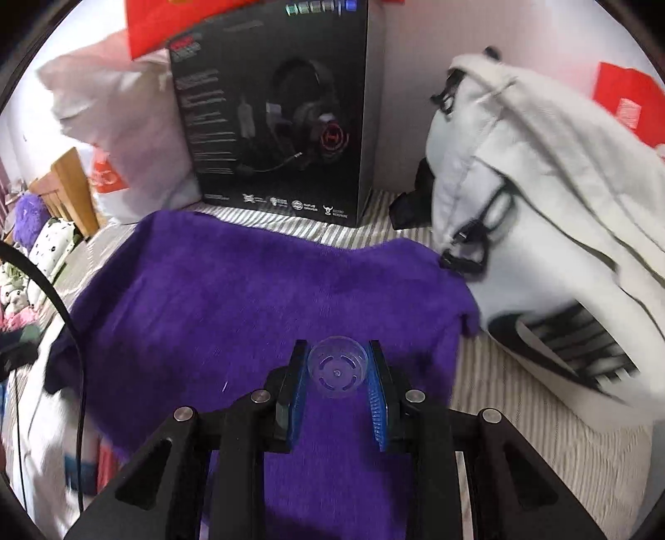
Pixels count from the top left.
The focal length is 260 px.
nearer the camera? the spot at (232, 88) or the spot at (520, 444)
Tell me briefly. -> Going with the spot at (520, 444).
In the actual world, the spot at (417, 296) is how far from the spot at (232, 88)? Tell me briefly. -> Roughly 9.5 inches.
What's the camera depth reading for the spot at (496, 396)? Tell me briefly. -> 6.0 inches or so.
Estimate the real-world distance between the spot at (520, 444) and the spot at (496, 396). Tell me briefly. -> Approximately 5.1 inches.
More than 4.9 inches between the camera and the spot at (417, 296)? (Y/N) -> Y.
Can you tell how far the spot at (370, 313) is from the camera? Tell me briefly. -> I'd estimate 7.3 inches.
